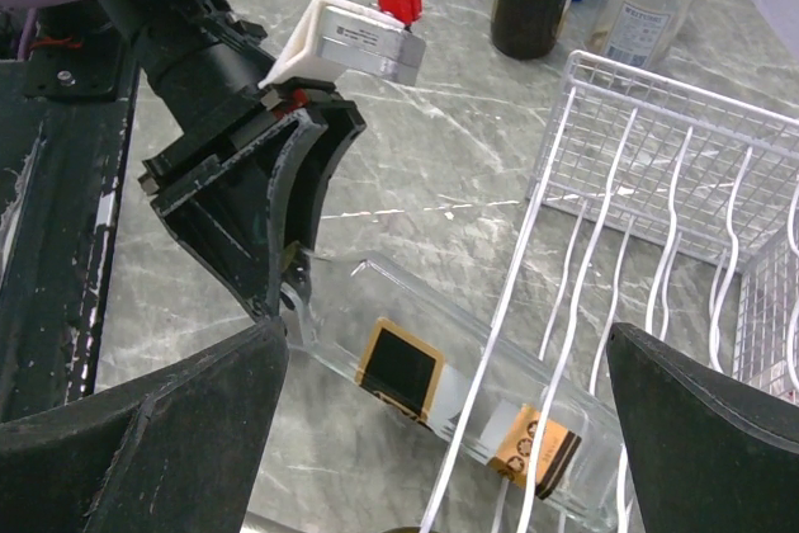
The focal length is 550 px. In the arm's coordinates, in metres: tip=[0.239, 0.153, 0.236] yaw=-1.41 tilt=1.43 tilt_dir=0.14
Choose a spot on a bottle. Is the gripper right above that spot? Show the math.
Bottle: pixel (374, 324)
Where the gripper would land: (406, 490)
Error right in the image: about -0.026 m
Error up in the image: about 0.067 m
Image right, in the arm's axes = (cos(yaw), sin(yaw)) = (cos(-1.41), sin(-1.41)) = (0.160, -0.987)
Image up, in the arm's axes = (-sin(yaw), cos(yaw)) = (0.987, 0.160)
Move = error right * image right + error up * image up = -0.026 * (0.160, -0.987) + 0.067 * (0.987, 0.160) = (0.062, 0.036) m
Target = tip + move = (0.239, 0.153) + (0.062, 0.036) = (0.301, 0.189) m
Distance to move = sqrt(0.062^2 + 0.036^2) = 0.072 m
Lined up (within 0.02 m)? 0.072 >= 0.02, so no
